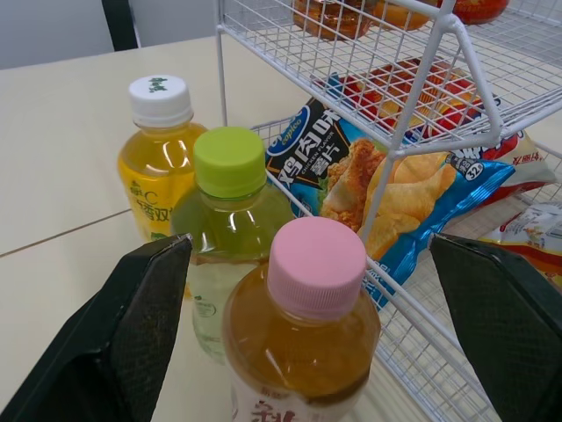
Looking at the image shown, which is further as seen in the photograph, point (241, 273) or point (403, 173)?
point (403, 173)

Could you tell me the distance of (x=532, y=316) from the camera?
61mm

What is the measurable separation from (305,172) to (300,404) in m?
0.180

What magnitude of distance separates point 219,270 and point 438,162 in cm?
16.4

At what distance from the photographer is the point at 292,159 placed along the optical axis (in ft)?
0.918

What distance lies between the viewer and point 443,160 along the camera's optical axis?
0.766ft

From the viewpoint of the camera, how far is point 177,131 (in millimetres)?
181

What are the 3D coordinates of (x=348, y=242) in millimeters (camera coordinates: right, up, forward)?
(20, -9, 106)

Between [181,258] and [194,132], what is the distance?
0.374ft

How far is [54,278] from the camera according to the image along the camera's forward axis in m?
0.255

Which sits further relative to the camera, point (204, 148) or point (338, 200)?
point (338, 200)

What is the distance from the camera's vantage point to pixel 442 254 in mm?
95

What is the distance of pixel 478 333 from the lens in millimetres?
78

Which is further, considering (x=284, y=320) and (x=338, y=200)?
(x=338, y=200)

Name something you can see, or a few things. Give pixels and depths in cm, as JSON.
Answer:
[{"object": "cap", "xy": [315, 263], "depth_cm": 10.0}]

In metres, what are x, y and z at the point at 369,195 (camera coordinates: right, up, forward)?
(0.060, 0.011, 0.237)

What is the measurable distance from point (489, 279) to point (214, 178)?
98mm

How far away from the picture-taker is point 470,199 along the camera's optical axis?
223 millimetres
